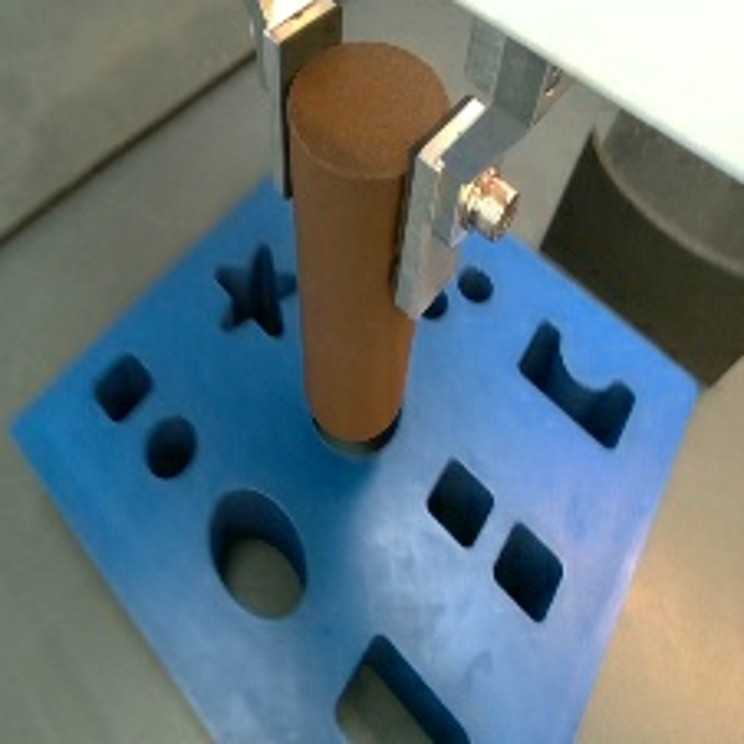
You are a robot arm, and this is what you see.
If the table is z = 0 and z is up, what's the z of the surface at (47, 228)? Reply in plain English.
Its height is 0.0 centimetres.
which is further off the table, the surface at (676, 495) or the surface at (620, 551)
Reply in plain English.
The surface at (620, 551) is higher.
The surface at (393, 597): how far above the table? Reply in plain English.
Its height is 4.9 centimetres.
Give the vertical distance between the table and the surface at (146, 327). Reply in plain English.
It's 5.0 centimetres up.
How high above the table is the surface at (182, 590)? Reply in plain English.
Its height is 4.9 centimetres.
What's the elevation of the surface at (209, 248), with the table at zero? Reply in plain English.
It's 5.1 centimetres up.
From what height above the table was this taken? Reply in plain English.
The camera is at 25.5 centimetres.
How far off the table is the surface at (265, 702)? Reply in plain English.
It's 4.9 centimetres up.
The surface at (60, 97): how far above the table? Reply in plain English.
Its height is 3.7 centimetres.
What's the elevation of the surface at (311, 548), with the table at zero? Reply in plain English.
Its height is 4.9 centimetres.
